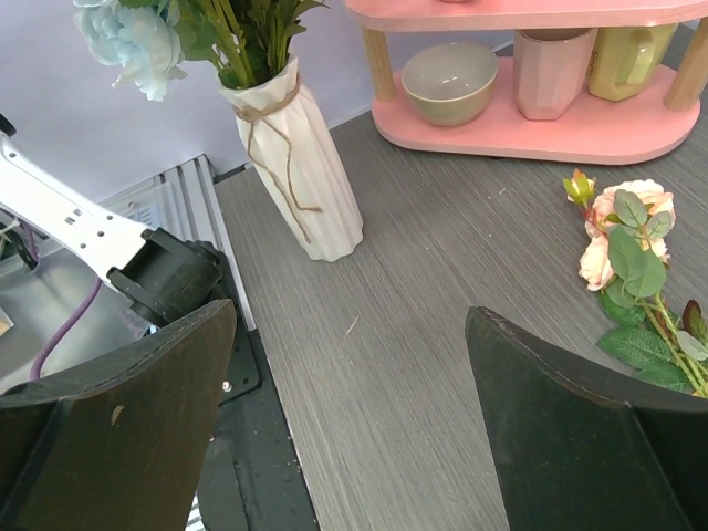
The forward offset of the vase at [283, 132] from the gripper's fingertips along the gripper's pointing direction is nine inches.
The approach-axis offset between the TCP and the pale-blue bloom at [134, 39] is six inches.
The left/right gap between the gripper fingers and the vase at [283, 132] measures two inches to the left.
